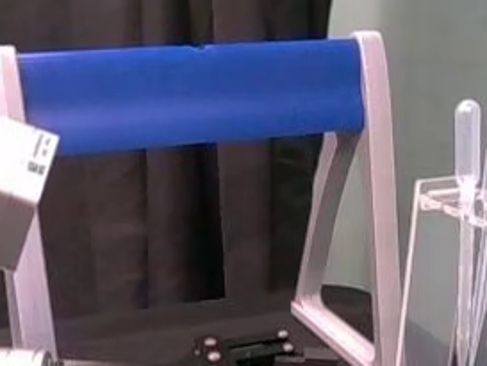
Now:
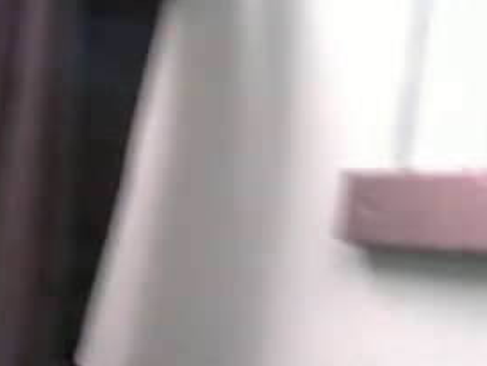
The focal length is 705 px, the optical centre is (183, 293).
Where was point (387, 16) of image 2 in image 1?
out of view
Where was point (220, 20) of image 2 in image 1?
out of view
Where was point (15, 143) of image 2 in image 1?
out of view
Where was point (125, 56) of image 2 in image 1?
out of view
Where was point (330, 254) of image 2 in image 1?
out of view
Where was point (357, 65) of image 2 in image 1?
out of view
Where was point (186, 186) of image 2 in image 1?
out of view
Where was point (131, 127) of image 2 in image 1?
out of view
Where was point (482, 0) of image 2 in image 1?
out of view
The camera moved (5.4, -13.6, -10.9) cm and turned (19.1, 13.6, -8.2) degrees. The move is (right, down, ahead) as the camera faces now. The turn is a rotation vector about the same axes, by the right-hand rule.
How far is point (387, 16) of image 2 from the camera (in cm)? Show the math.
Same point in image 1: out of view, so can't triangulate
Estimated depth ≈ 99.6 cm
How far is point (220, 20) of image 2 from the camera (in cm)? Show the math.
Same point in image 1: out of view, so can't triangulate
Estimated depth ≈ 137.7 cm
